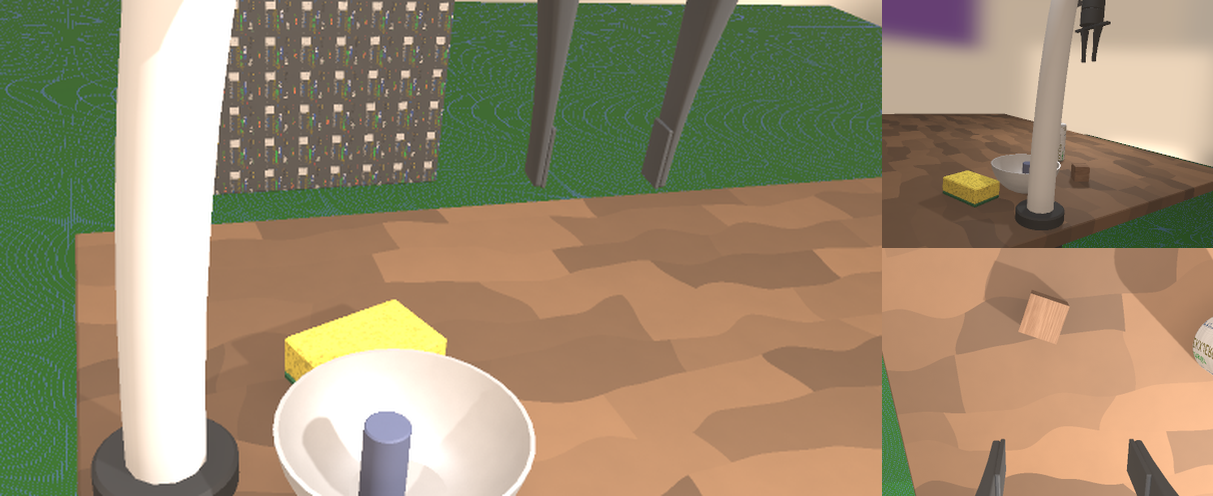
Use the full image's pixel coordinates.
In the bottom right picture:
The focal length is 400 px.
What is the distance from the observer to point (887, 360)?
17.04 inches

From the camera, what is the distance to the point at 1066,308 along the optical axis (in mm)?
381

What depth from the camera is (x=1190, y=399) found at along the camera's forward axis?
45.2 centimetres

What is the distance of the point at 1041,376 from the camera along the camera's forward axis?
44.1cm

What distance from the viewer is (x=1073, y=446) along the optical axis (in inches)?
18.37

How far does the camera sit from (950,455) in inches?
18.41

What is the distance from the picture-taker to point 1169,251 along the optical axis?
0.41 m

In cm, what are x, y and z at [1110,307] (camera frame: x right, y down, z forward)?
(6.6, -6.8, 42.1)

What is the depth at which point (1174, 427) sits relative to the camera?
18.16 inches

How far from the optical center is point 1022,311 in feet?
1.38
